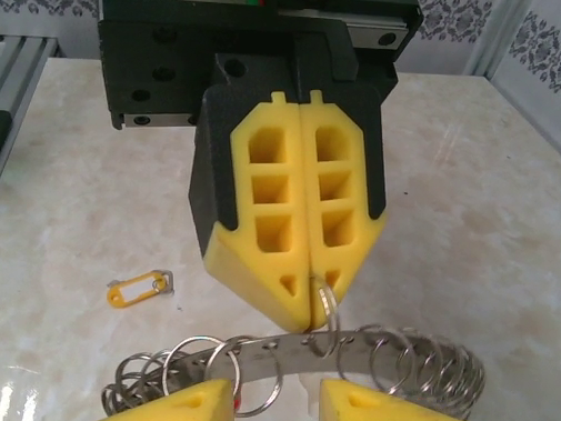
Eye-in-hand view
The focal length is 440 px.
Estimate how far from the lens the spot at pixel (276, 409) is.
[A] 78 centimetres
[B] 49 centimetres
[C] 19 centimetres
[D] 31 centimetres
D
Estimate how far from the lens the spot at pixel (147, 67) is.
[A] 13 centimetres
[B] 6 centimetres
A
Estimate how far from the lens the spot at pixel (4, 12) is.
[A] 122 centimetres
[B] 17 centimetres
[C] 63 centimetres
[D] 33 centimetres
C
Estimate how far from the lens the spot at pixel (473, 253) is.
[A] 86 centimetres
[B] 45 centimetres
B
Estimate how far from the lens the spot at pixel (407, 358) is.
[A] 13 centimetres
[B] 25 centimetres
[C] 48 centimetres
A
